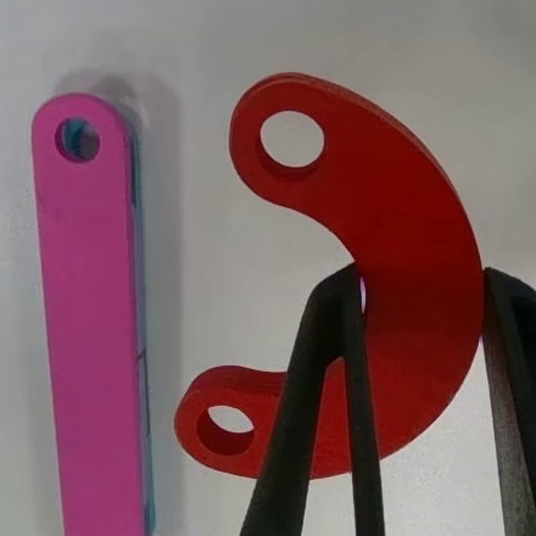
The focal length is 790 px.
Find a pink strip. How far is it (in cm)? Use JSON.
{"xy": [81, 186], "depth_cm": 16.8}
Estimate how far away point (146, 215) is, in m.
0.182
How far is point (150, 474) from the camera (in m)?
0.204
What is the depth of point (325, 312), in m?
0.120
